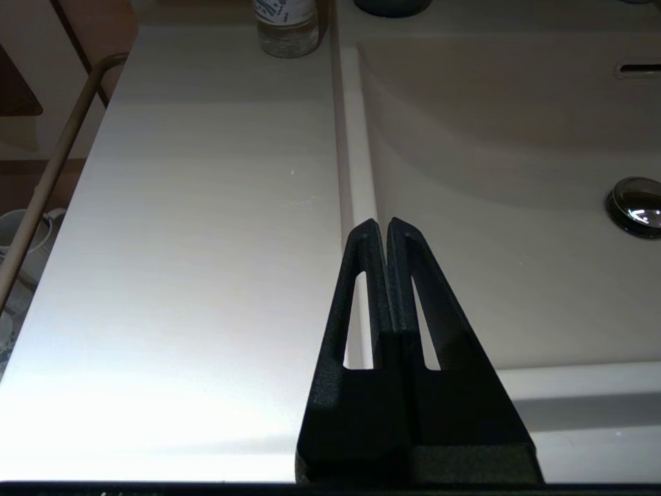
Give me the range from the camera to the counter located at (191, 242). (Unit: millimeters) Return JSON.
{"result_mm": 340}
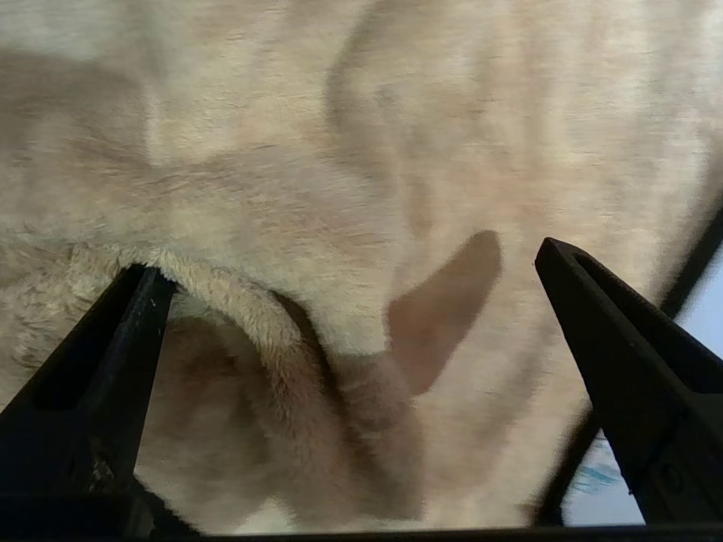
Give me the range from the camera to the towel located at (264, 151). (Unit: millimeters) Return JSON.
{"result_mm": 115}
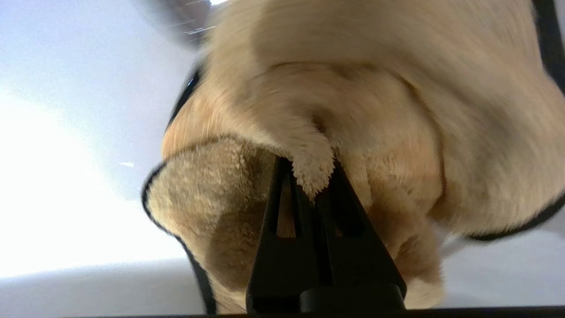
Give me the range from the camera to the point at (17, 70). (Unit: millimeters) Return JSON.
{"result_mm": 145}
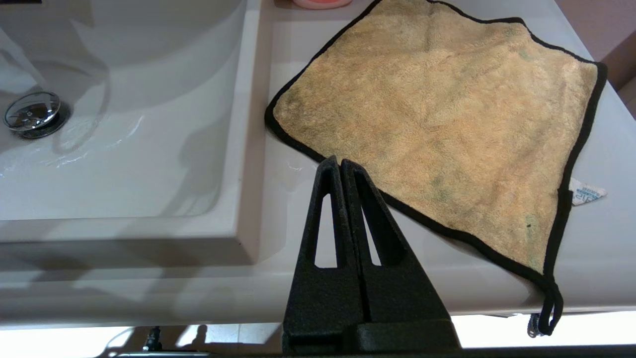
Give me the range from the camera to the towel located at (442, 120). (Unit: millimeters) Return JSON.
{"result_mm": 320}
